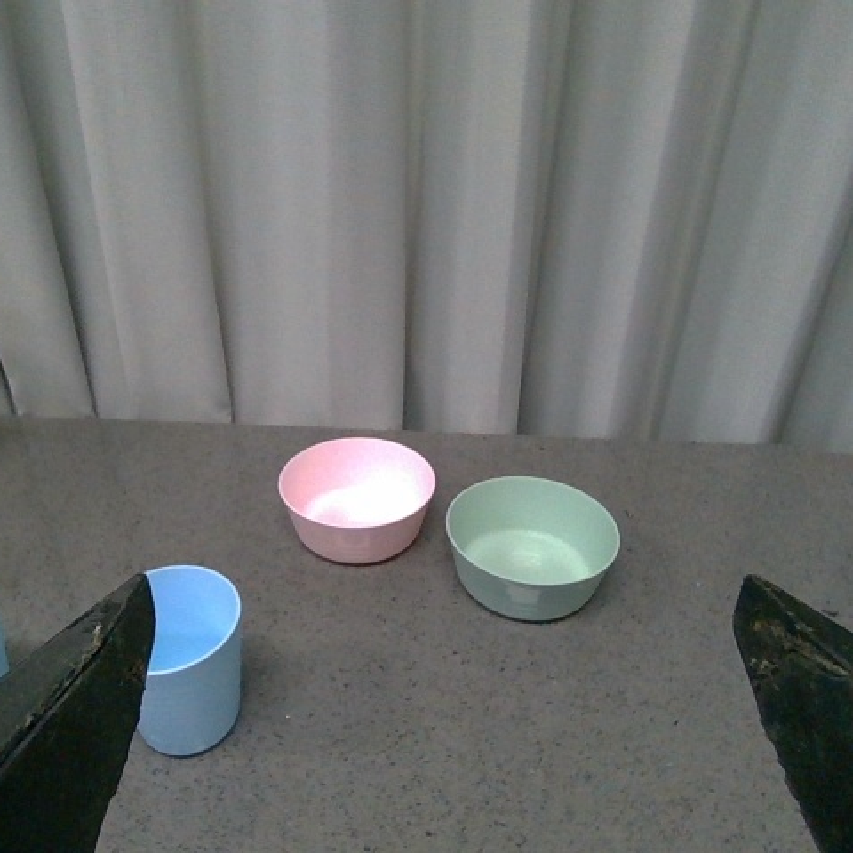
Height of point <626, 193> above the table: 23 centimeters
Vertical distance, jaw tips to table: 28 centimeters
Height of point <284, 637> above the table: 0 centimeters
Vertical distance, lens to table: 35 centimeters
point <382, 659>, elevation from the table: 0 centimeters
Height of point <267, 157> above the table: 25 centimeters
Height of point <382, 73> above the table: 32 centimeters
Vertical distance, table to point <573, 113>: 29 centimeters
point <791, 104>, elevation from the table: 29 centimeters
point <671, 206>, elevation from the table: 22 centimeters
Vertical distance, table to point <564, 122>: 28 centimeters
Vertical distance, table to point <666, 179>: 24 centimeters
